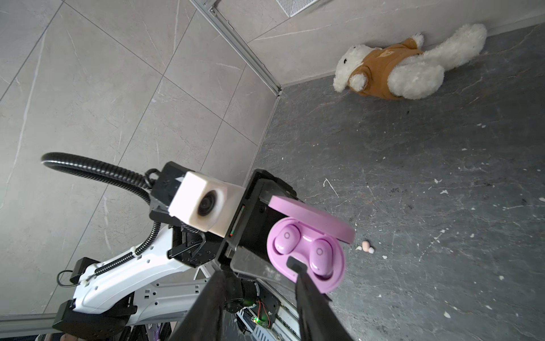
To avoid the lilac charging case at (316, 224), the gripper should sidestep left.
With respect to the fingertips, the lilac earbud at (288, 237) shows up on the right side of the frame.
